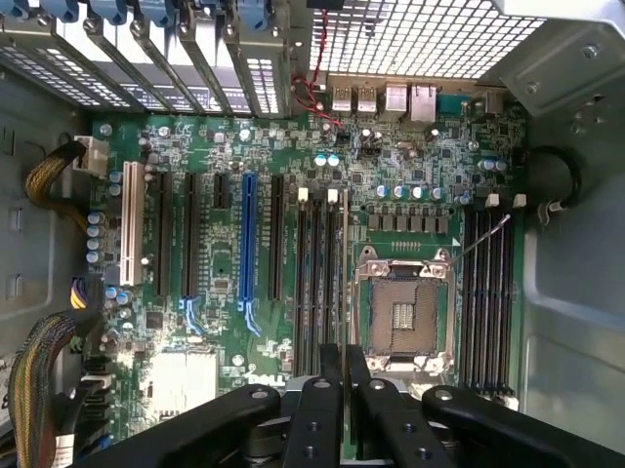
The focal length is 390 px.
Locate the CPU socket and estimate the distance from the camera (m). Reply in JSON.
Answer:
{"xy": [405, 311], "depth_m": 0.286}

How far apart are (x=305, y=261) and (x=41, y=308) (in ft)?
0.570

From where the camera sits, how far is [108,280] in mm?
273

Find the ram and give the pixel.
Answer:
(344,400)

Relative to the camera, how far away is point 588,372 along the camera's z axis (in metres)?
0.224

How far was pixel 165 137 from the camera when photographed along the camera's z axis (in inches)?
10.98

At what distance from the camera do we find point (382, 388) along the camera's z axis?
108mm

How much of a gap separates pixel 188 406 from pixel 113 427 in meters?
0.059

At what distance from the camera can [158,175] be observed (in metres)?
0.269

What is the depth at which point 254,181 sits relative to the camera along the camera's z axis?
0.275m

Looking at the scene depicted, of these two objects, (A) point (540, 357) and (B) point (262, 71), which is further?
(A) point (540, 357)

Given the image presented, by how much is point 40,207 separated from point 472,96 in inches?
11.48

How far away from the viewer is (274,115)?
275mm

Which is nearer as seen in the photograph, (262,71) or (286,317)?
(262,71)

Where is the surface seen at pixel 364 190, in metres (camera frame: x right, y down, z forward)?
(0.039, -0.036, 0.285)

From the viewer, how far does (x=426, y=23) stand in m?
0.182

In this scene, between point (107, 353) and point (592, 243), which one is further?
point (107, 353)

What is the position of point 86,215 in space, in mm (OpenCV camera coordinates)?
(-162, -16, 274)

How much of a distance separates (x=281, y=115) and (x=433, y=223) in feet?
0.443
